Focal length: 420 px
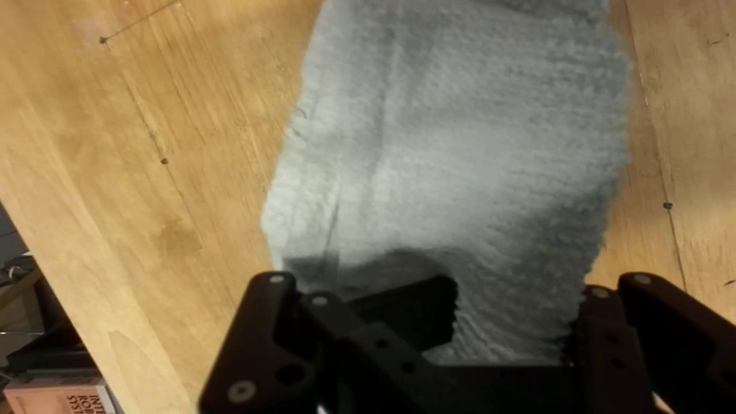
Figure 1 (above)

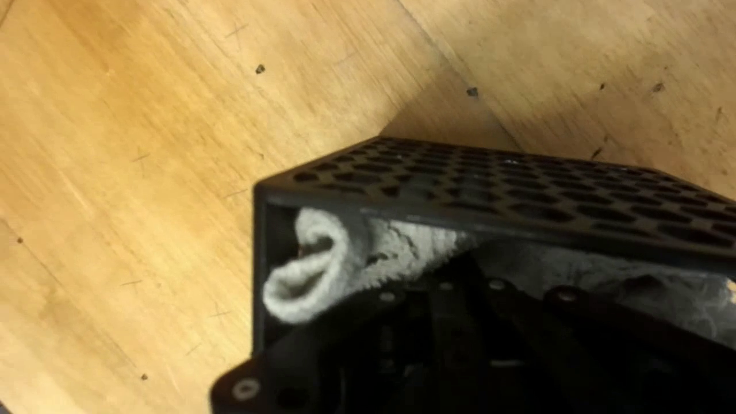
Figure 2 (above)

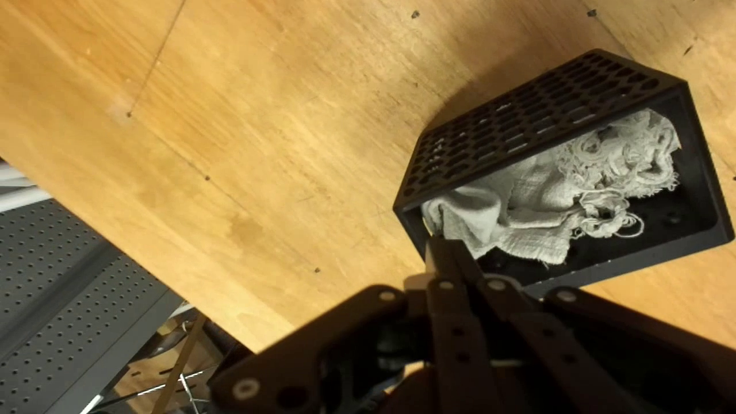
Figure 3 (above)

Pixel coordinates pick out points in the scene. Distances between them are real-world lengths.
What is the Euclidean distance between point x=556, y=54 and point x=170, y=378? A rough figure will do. 159 cm
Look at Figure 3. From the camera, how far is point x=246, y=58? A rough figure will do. 34 cm
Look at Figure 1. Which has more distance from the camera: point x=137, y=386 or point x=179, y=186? Point x=137, y=386
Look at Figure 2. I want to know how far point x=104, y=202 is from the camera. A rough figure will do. 28 cm
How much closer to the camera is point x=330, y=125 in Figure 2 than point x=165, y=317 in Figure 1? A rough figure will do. 11 cm
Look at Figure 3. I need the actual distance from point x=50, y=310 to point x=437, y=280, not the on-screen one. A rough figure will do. 95 cm
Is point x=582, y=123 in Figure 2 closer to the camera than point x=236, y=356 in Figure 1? Nope
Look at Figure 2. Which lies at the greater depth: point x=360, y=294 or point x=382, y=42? Point x=382, y=42
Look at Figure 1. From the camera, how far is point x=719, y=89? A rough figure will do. 24 cm
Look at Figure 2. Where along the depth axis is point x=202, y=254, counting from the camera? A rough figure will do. 27 cm
